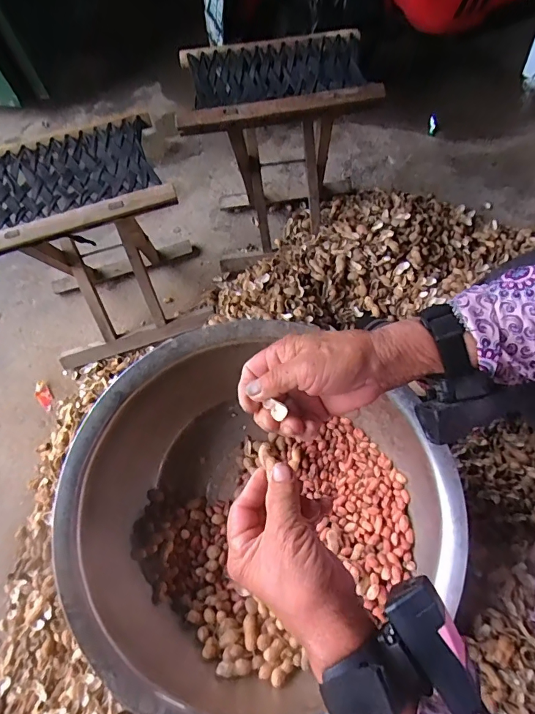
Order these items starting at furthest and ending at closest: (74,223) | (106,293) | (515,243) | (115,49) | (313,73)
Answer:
(115,49)
(106,293)
(515,243)
(313,73)
(74,223)

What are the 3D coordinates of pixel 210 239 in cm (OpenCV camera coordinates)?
(-12.9, -26.9, 97.5)

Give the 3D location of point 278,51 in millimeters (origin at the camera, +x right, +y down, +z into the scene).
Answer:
(19, -514, 718)

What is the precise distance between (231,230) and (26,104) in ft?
2.444

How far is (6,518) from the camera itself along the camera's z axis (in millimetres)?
722

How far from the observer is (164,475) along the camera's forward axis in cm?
62.8

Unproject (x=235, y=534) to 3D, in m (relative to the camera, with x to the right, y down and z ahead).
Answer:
(-0.023, 0.127, 0.307)

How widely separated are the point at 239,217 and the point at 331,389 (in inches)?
30.32

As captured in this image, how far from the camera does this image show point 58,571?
1.544 ft

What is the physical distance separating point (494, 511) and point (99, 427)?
55.3cm

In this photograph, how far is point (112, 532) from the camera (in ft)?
1.879

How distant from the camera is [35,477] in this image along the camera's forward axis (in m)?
0.736

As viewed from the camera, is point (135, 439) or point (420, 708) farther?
point (135, 439)

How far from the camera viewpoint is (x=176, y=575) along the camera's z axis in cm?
57.9

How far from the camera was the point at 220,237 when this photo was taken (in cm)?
97.5

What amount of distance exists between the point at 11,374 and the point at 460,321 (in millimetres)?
855

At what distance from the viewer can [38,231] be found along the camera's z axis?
585 millimetres

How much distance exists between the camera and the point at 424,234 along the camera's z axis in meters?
0.804

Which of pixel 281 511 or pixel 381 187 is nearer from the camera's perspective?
pixel 281 511

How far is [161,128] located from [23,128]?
1.284 feet

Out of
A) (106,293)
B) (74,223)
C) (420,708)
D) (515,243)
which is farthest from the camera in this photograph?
(106,293)

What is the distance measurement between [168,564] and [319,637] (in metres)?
0.374
